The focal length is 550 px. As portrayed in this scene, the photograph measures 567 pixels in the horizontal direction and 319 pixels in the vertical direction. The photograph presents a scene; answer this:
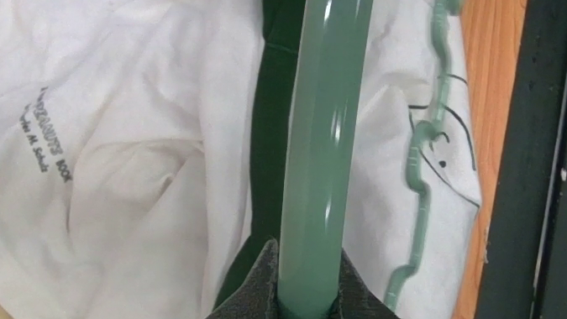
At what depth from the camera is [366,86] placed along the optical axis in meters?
0.337

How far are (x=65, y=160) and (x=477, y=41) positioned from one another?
0.931ft

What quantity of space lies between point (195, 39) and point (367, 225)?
0.563ft

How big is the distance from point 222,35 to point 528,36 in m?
0.205

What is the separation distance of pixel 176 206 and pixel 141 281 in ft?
0.169

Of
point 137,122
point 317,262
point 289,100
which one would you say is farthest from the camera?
point 137,122

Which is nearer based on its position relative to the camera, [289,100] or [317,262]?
[317,262]

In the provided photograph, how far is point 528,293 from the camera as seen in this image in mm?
336

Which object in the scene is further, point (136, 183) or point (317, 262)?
point (136, 183)

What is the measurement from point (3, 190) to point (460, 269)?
28.4 centimetres

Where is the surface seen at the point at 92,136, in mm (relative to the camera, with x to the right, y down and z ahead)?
(-120, -14, 351)

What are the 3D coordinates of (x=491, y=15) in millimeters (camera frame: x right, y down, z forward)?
(142, -98, 368)

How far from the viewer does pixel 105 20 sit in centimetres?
39.0

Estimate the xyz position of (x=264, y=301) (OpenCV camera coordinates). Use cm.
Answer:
(-0.4, 2.7, 10.2)

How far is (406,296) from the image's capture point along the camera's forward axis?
0.276 m

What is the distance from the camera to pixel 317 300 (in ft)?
0.326

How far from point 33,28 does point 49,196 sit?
12.0 centimetres

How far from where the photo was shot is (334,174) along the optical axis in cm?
9.8

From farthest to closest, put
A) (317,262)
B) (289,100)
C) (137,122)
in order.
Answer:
1. (137,122)
2. (289,100)
3. (317,262)

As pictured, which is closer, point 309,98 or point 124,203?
point 309,98

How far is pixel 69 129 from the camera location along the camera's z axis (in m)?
0.356

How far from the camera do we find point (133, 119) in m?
0.350

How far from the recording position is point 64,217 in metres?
0.372
